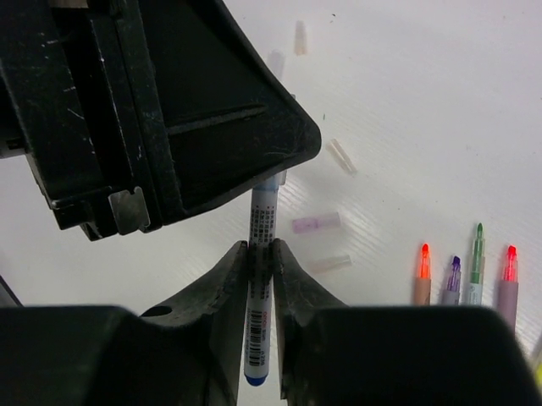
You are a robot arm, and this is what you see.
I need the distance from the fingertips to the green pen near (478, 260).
About 18.2 cm.

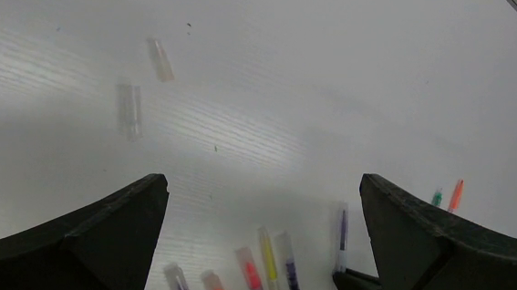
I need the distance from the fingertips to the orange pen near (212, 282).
About 21.4 cm.

